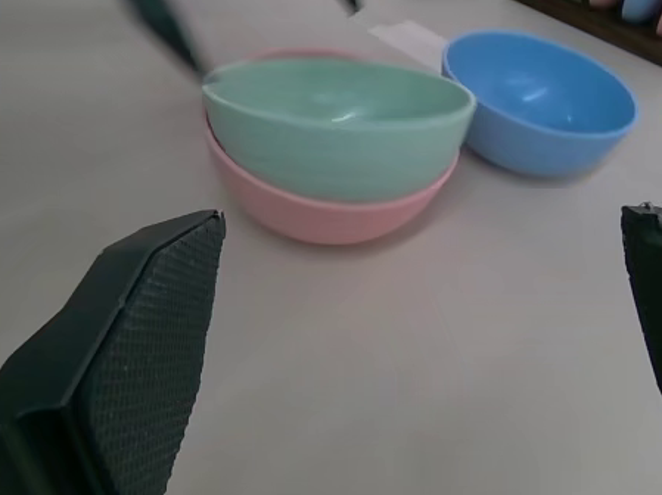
Is the blue bowl seen at (543, 103) closer to the right or left edge of the photo?
1: right 2: left
1
Suppose the photo fades out column by column, beginning on the right. Is the blue bowl seen at (543, 103) gone before the middle of the picture?
1: yes 2: no
1
